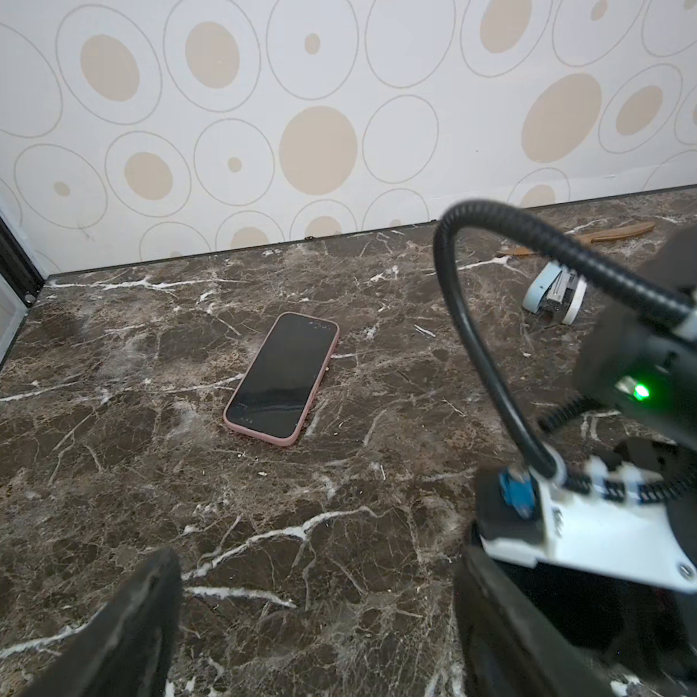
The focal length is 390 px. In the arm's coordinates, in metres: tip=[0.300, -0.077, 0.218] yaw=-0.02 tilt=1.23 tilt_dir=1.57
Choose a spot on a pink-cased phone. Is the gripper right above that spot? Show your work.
Pink-cased phone: pixel (282, 376)
Going straight down, the gripper lands at: (336, 683)
Error right in the image: about -0.043 m
Error up in the image: about 0.225 m
Image right, in the arm's axes = (cos(yaw), sin(yaw)) = (cos(-0.02), sin(-0.02)) = (1.000, -0.020)
Image up, in the arm's axes = (-sin(yaw), cos(yaw)) = (0.020, 1.000)
Move = error right * image right + error up * image up = -0.043 * (1.000, -0.020) + 0.225 * (0.020, 1.000) = (-0.038, 0.226) m
Target = tip + move = (0.300, -0.077) + (-0.038, 0.226) = (0.262, 0.149) m
Distance to move = sqrt((-0.038)^2 + 0.226^2) = 0.229 m
Lined up (within 0.02 m)? 0.229 >= 0.02, so no
